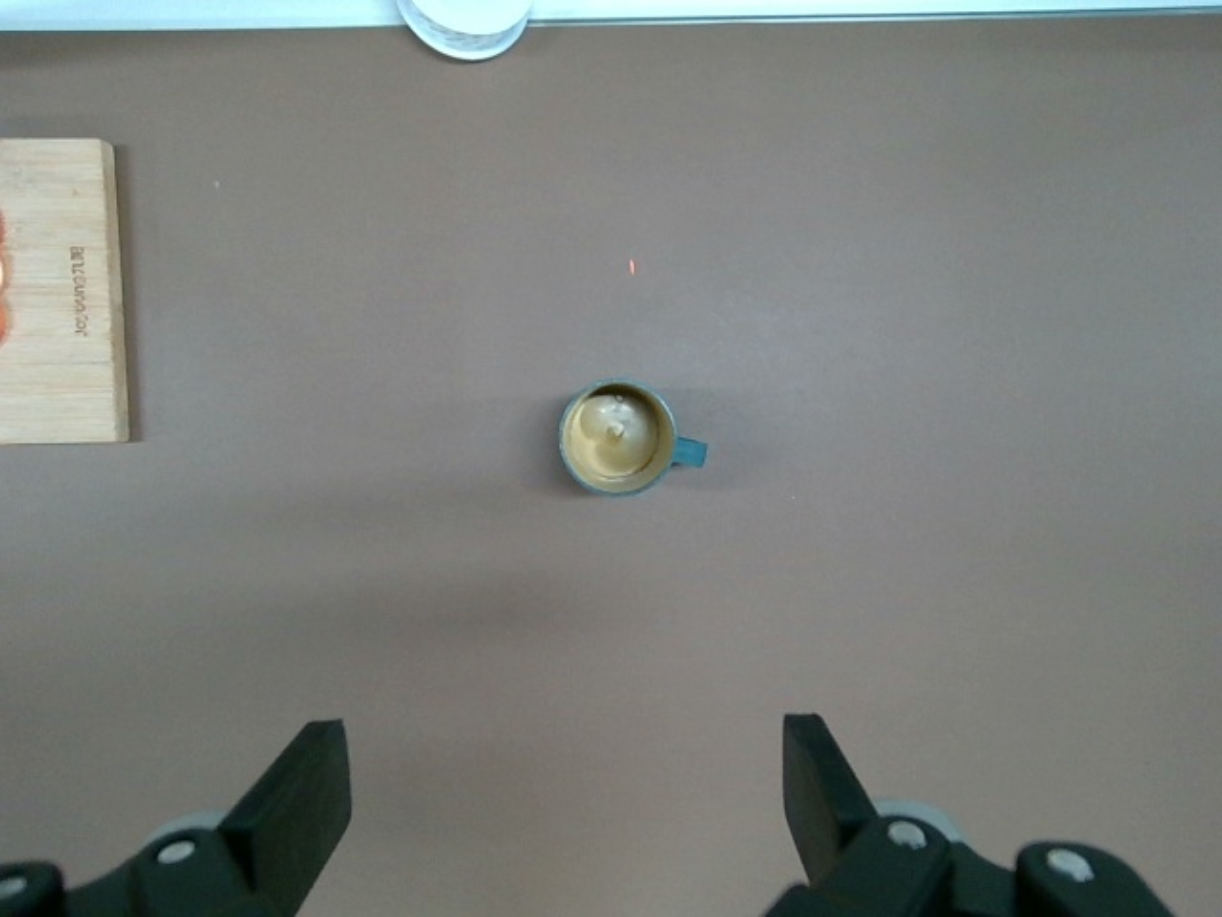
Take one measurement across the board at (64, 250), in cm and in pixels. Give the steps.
Physical size: about 23.5 cm
Endpoints: (64, 140), (64, 442)
Size in the image = 442 - 140 = 302 px
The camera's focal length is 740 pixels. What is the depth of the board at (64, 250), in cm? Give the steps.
Distance = focal length * physical size / size in the image = 740 * 23.5 / 302 = 57.6 cm
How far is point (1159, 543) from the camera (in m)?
0.609
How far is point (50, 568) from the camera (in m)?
0.604
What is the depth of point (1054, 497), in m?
0.607
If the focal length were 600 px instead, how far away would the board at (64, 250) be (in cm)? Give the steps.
Distance = focal length * physical size / size in the image = 600 * 23.5 / 302 = 46.7 cm
